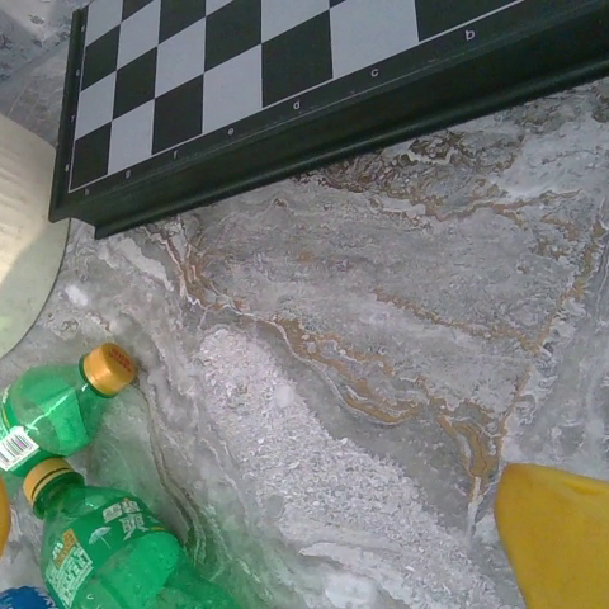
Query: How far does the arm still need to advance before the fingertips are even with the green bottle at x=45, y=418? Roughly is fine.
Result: 7 inches forward.
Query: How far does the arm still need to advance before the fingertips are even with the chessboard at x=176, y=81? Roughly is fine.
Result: 10 inches forward.
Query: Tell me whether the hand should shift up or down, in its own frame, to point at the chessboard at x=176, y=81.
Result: Up.
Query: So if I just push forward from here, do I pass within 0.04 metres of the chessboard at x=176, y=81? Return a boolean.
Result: False
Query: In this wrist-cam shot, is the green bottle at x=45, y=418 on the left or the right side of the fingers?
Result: left
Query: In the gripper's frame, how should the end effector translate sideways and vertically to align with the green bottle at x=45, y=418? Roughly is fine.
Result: 5 inches left, 5 inches down.
